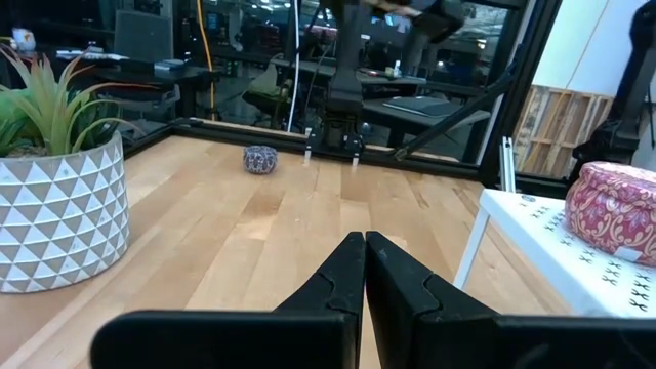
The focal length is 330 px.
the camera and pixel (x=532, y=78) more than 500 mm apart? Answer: Yes
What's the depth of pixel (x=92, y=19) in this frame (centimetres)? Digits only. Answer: 308.3
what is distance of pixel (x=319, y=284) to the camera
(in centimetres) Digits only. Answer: 6.9
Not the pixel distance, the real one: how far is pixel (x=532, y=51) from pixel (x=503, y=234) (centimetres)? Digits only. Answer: 38.3
